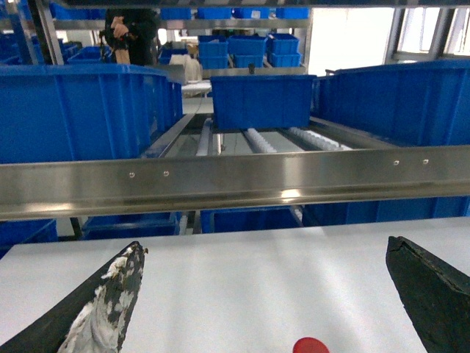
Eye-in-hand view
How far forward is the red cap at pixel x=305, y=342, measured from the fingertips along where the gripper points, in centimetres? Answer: 10.0 cm.
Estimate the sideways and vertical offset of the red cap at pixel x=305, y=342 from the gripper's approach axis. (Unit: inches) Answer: 2.3 in to the right / 8.8 in down.
